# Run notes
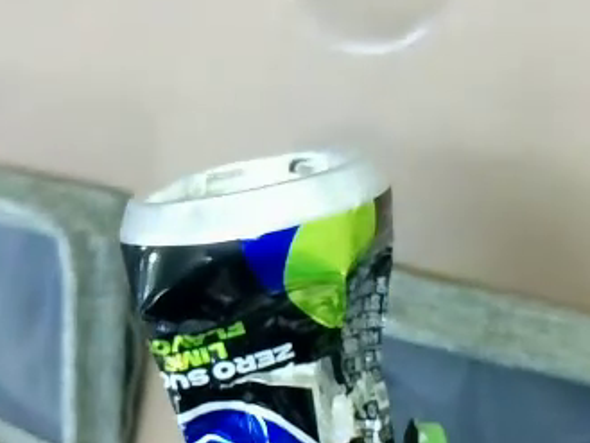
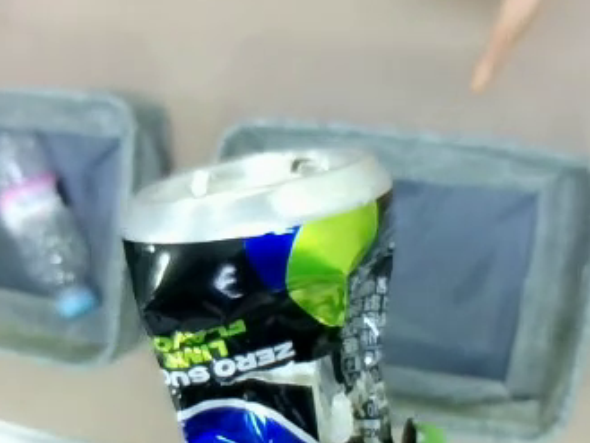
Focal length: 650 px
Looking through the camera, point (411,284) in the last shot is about five hundred thirty-three millimetres away.
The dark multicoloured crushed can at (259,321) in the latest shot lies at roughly one hundred one millimetres from the camera.
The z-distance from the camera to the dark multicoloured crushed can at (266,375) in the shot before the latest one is one hundred two millimetres.
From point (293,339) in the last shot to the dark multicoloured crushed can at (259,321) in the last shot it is six millimetres.
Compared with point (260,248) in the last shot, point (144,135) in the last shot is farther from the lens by four hundred six millimetres.
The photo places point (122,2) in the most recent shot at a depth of five hundred fifty-eight millimetres.
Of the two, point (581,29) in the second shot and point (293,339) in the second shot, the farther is point (581,29) in the second shot.
